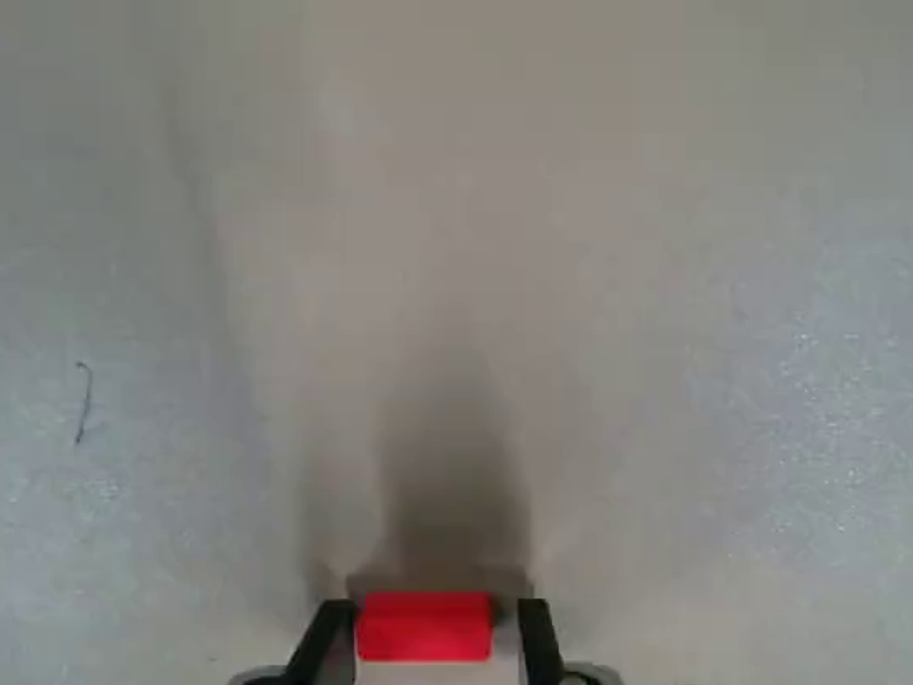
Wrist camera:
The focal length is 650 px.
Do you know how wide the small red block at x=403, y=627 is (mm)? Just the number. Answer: 15
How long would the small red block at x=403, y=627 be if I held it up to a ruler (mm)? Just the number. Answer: 31
